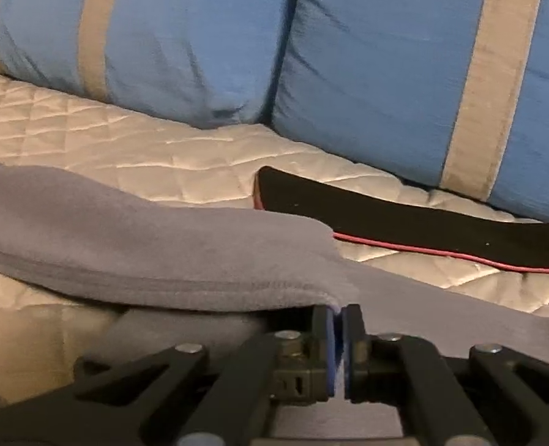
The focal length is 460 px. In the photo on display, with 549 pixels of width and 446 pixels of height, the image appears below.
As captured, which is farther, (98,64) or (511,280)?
(98,64)

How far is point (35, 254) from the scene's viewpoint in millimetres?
196

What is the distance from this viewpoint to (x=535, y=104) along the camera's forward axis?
29.4cm

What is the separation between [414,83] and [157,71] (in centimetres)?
23.9

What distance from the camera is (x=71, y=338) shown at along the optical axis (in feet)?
0.65

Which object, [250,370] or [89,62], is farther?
[89,62]

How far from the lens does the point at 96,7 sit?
0.41 metres

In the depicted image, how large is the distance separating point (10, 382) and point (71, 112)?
1.112 ft

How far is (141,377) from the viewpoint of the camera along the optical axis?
0.259 feet

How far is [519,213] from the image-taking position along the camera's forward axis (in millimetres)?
331

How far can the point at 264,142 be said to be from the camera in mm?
390

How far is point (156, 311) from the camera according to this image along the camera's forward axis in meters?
0.17

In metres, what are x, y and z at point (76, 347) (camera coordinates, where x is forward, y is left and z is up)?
(0.197, 0.096, -0.059)

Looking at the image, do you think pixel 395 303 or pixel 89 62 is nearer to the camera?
pixel 395 303

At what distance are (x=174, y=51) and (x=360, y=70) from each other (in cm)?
17.6

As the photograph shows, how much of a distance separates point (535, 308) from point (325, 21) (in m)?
0.28

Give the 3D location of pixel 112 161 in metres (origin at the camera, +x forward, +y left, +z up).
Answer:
(0.355, 0.135, 0.049)

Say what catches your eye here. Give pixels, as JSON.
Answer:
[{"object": "grey garment", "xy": [122, 238]}]
